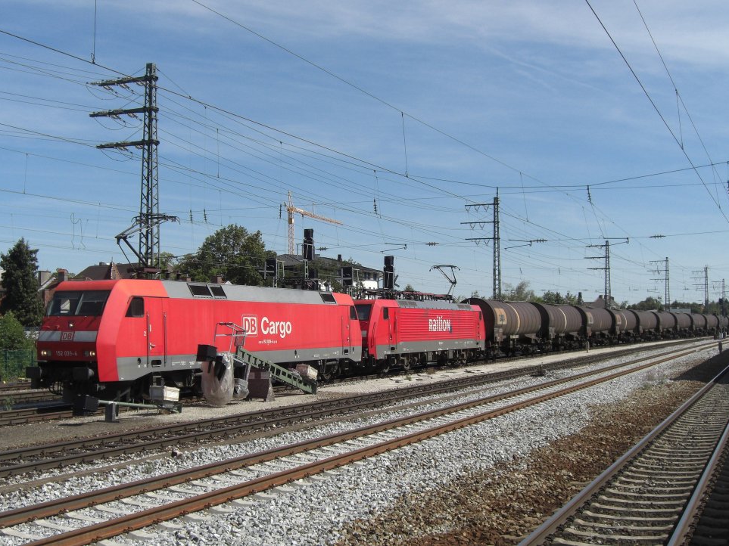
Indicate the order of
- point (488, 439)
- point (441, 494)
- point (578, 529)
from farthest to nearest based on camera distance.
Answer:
1. point (488, 439)
2. point (441, 494)
3. point (578, 529)

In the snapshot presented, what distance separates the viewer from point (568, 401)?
19951mm

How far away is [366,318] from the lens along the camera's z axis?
2706cm

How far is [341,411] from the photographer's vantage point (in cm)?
1726

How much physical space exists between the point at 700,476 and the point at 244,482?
7105 millimetres

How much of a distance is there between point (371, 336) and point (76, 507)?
755 inches

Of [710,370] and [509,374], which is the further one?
[710,370]

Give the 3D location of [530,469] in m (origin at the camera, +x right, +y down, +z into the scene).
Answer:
(2.81, 3.34, 11.19)

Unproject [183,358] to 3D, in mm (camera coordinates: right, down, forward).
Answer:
(-4903, 2332, 18019)

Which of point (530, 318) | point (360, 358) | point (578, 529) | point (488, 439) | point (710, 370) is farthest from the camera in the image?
point (530, 318)

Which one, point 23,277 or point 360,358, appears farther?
point 23,277

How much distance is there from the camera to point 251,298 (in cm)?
2074

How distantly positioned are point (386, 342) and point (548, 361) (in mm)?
13772

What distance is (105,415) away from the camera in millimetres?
15408

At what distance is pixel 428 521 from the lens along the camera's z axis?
830cm

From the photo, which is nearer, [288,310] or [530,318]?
[288,310]

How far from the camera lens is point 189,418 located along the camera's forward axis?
16.1m

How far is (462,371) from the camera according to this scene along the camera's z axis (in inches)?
1241

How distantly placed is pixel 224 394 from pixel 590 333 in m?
38.4

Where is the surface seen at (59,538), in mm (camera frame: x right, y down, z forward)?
(-3164, 2754, 6913)

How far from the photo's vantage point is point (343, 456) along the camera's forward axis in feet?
36.9

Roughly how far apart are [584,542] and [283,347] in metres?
15.3

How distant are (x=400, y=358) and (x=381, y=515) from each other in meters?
21.1
